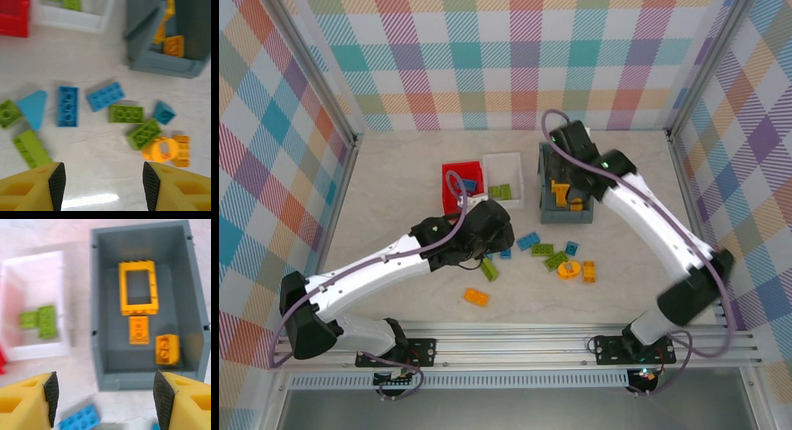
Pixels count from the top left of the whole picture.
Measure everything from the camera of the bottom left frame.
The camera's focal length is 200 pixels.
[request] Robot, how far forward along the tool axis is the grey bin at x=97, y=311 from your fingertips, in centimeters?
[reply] The approach-axis offset between the TCP and the grey bin at x=97, y=311 is 18.1 cm.
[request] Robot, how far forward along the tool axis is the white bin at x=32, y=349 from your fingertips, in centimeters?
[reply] The approach-axis offset between the TCP and the white bin at x=32, y=349 is 21.2 cm.
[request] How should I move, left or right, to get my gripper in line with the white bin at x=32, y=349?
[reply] Measured against the claw, the white bin at x=32, y=349 lies left.
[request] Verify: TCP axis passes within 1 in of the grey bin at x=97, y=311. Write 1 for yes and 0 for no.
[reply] 0
